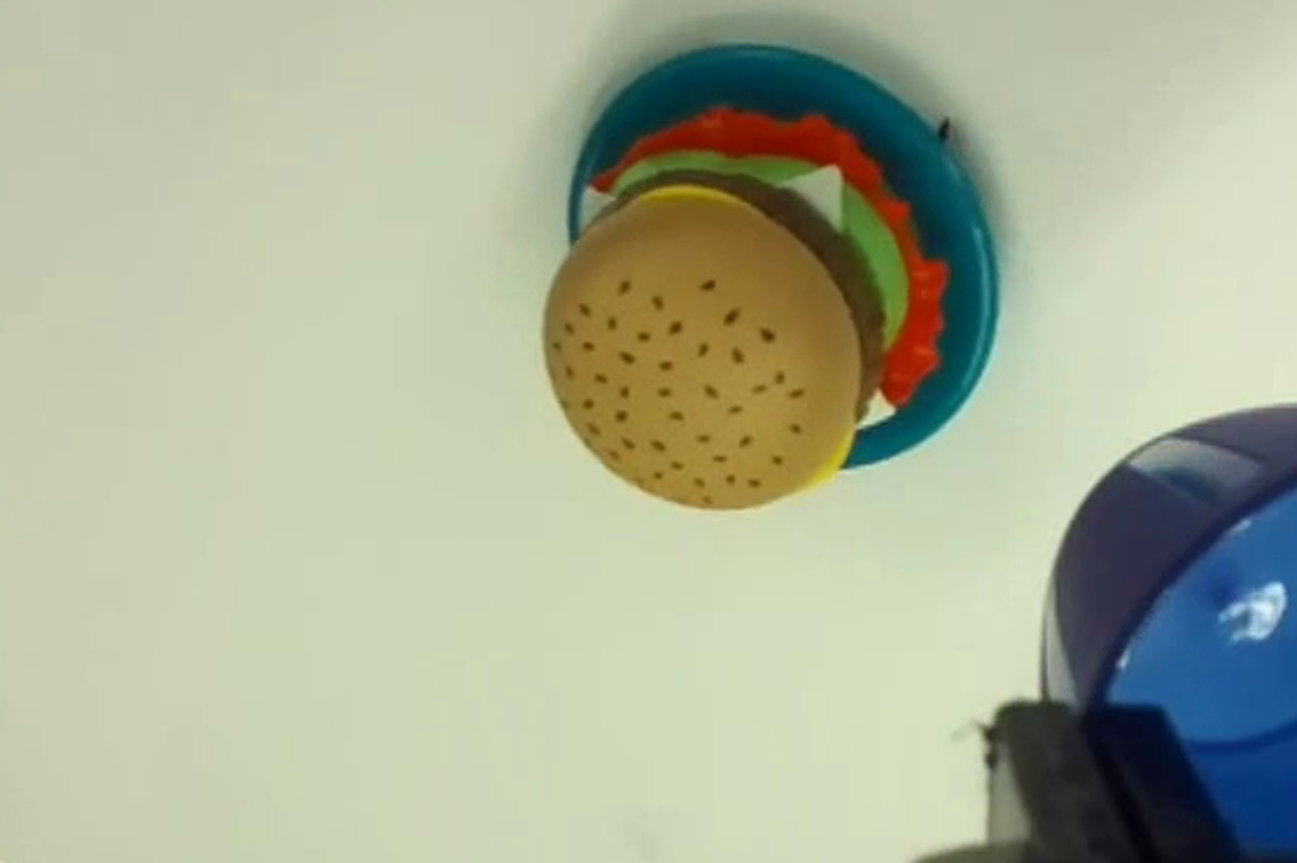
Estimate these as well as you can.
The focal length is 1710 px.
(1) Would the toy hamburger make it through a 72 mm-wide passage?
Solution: No.
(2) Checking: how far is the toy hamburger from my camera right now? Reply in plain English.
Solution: Close to 315 mm.
